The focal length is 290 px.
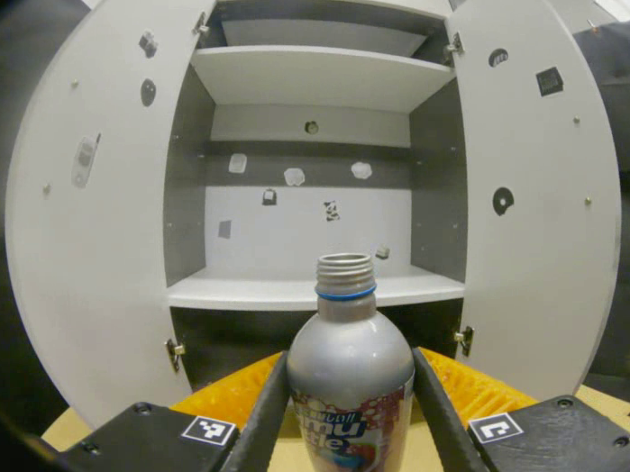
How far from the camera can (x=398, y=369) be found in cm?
10.4

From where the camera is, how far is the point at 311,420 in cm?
10.4

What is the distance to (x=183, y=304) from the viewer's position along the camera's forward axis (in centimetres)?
35.6

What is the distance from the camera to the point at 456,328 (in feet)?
1.342

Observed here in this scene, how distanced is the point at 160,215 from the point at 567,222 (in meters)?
0.480

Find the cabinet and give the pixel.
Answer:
(278, 290)

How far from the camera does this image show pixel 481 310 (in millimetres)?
351

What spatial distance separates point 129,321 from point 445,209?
519mm

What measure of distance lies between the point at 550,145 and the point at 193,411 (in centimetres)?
37.8

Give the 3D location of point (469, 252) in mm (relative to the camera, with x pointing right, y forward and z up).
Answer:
(233, 393, -31)

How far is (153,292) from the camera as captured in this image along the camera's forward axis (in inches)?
12.45

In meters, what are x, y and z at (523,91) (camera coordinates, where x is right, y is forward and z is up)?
(0.251, 0.244, 0.205)

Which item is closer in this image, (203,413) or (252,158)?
(203,413)

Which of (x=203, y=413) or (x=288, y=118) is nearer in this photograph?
(x=203, y=413)

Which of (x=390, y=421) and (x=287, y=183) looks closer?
(x=390, y=421)

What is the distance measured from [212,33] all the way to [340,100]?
0.336 m

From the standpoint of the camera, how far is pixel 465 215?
0.414m

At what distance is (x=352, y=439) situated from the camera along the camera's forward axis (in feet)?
0.319

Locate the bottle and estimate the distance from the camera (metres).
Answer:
[351,388], 0.097 metres
